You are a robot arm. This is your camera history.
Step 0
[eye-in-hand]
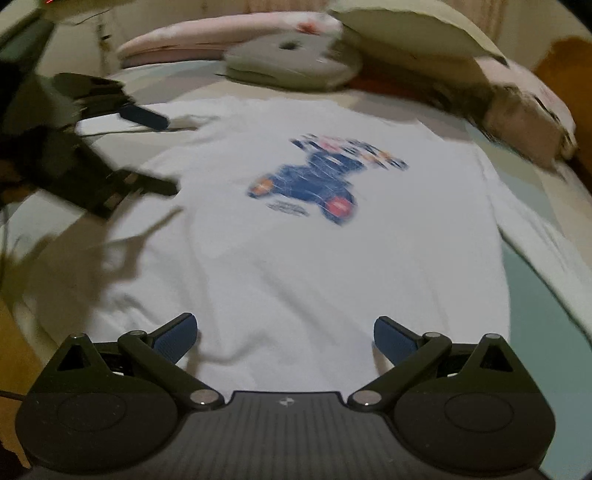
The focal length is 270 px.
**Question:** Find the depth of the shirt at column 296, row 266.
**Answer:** 19.4 centimeters

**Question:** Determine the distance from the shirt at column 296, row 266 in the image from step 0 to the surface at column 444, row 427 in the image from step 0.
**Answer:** 15.7 centimeters

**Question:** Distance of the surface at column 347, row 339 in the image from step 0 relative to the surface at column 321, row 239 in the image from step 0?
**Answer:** 8.4 centimeters

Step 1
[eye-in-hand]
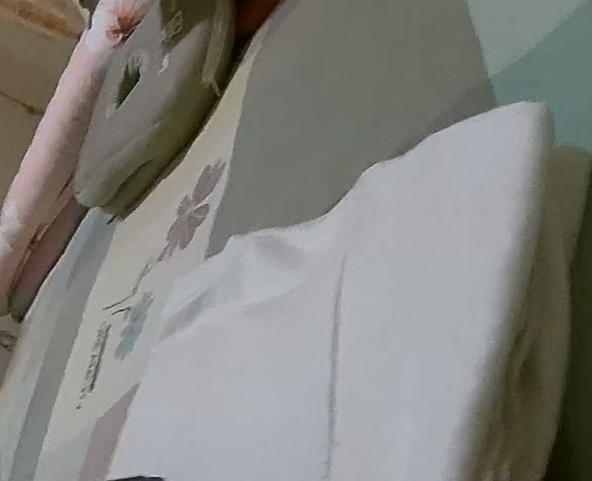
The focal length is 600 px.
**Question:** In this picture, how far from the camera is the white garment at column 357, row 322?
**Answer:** 14.5 centimeters

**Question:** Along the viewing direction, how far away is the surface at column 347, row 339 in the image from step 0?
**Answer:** 15.8 centimeters

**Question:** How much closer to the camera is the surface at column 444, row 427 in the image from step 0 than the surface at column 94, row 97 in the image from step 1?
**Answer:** 92.1 centimeters

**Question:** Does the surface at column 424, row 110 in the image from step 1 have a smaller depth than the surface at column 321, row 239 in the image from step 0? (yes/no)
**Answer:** no

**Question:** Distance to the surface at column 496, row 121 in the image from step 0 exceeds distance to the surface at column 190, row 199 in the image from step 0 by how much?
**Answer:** 20.4 centimeters

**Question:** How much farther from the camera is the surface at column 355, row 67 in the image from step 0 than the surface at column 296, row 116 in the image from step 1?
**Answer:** 13.4 centimeters

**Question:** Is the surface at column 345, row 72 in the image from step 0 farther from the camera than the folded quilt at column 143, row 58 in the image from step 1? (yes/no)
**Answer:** no

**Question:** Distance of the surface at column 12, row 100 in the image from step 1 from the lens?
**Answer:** 269.5 centimeters

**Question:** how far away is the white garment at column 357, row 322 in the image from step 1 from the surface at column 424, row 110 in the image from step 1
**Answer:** 14.1 centimeters

